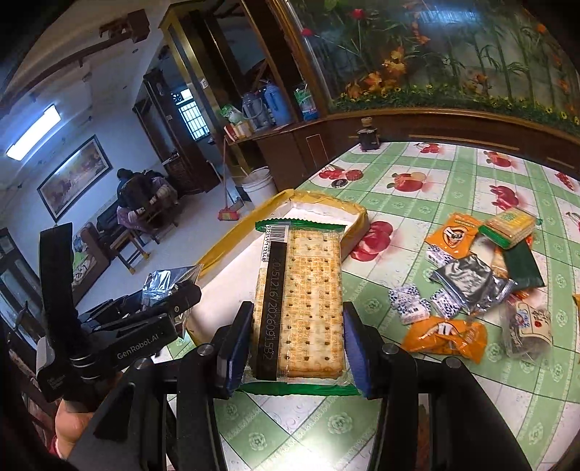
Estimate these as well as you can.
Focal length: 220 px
The nearer to the camera, of point (385, 353) and the dark jar seen at (368, 136), is point (385, 353).
Between point (459, 147) and the dark jar seen at (368, 136), the distance is 26.4 cm.
The silver bag seen at (471, 286) appears at a camera distance of 17.3 cm.
The vector from the silver bag seen at (471, 286) to the green fruit-print tablecloth seen at (417, 203) has a length of 20.5 cm.
